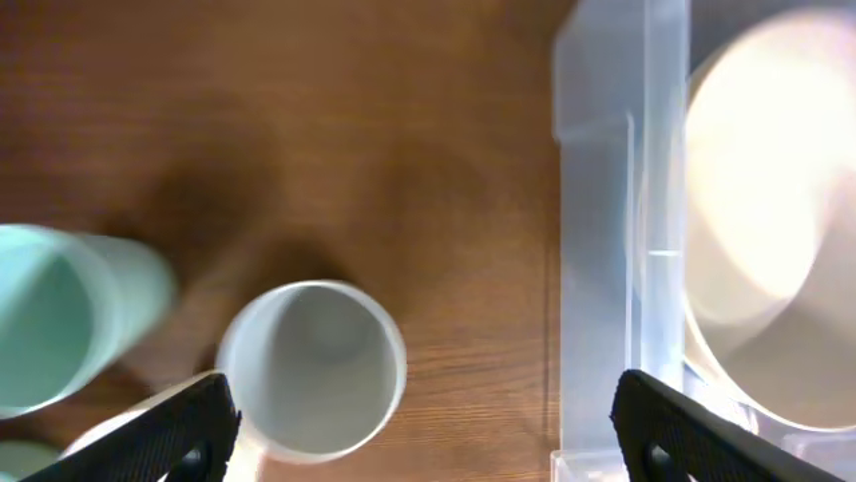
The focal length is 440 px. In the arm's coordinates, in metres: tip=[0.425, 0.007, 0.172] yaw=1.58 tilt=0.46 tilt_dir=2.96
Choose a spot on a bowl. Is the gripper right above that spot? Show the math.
Bowl: pixel (768, 213)
Spot straight below the gripper: (399, 292)
Error right in the image ≈ 0.235 m
Error up in the image ≈ 0.053 m
Image right, in the arm's axes = (cos(yaw), sin(yaw)) = (cos(1.58), sin(1.58)) = (-0.009, 1.000)
Image up, in the arm's axes = (-sin(yaw), cos(yaw)) = (-1.000, -0.009)
Move = error right × image right + error up × image up = 0.235 × (-0.009, 1.000) + 0.053 × (-1.000, -0.009) = (-0.055, 0.235) m
Target = tip + move = (0.425, 0.007) + (-0.055, 0.235) = (0.370, 0.242) m
Distance to move = √((-0.055)² + 0.235²) = 0.241 m
Lined up (within 0.02 m)? 0.241 ≥ 0.02, so no
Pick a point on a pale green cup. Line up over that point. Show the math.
Pale green cup: pixel (67, 315)
Spot straight below the gripper: (399, 292)
Error right in the image ≈ -0.187 m
Error up in the image ≈ -0.009 m
Image right, in the arm's axes = (cos(yaw), sin(yaw)) = (cos(1.58), sin(1.58)) = (-0.009, 1.000)
Image up, in the arm's axes = (-sin(yaw), cos(yaw)) = (-1.000, -0.009)
Move = error right × image right + error up × image up = -0.187 × (-0.009, 1.000) + (-0.009) × (-1.000, -0.009) = (0.011, -0.187) m
Target = tip + move = (0.425, 0.007) + (0.011, -0.187) = (0.436, -0.180) m
Distance to move = √(0.011² + (-0.187)²) = 0.187 m
Lined up to begin with (within 0.02 m)? 0.187 ≥ 0.02, so no
